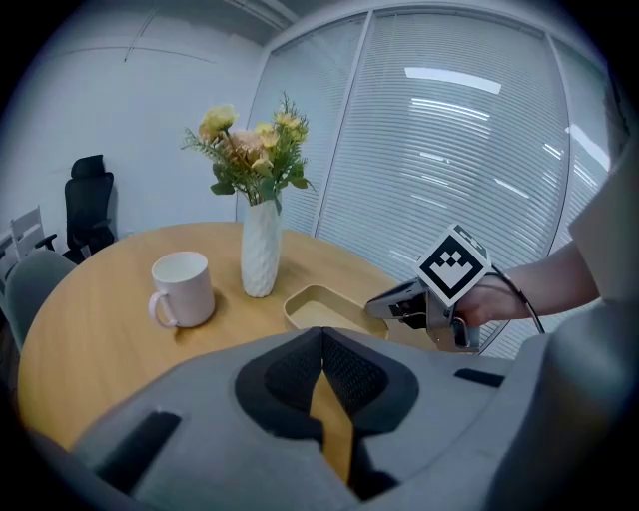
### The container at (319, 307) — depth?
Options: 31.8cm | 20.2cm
31.8cm

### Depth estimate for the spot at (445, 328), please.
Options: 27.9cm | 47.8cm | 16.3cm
16.3cm

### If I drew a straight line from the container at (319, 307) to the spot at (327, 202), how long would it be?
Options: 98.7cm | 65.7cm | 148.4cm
65.7cm

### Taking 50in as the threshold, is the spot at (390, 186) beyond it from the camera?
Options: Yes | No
No

